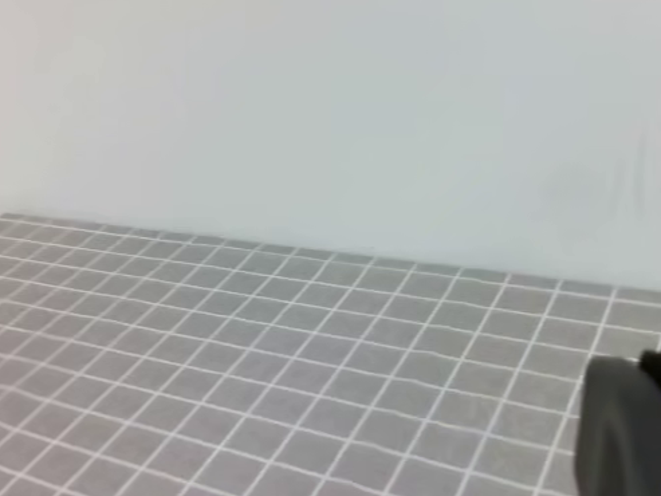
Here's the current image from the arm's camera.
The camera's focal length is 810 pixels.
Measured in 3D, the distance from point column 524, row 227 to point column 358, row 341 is seven inches.
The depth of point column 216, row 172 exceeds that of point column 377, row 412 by eight inches.
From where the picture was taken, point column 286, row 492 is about twenty-one inches away.
